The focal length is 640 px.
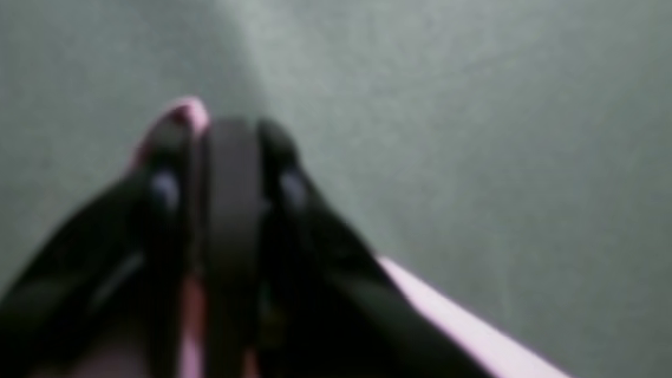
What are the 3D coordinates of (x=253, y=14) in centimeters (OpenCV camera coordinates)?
(-2.2, -4.5, 16.7)

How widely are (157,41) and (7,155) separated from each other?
47mm

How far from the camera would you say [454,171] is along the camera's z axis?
0.558 ft

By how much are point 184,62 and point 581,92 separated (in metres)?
0.111

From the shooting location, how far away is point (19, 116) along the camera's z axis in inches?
5.34

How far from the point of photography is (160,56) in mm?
154

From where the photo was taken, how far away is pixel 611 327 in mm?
169

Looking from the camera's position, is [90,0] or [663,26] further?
[663,26]

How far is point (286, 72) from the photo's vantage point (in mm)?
164

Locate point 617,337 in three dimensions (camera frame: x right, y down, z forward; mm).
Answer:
(65, 36, 169)

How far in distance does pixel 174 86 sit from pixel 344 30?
5.0 centimetres

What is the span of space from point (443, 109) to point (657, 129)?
6.4cm

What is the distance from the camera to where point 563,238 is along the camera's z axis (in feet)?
0.571

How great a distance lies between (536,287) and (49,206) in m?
0.116

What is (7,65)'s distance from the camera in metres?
0.139

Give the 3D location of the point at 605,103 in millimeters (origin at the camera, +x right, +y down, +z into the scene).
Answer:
(72, -24, 197)

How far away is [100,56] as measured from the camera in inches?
5.83

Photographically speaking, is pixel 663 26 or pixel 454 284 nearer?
pixel 454 284

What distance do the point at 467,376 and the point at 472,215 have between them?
0.099 m

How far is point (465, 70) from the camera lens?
184mm
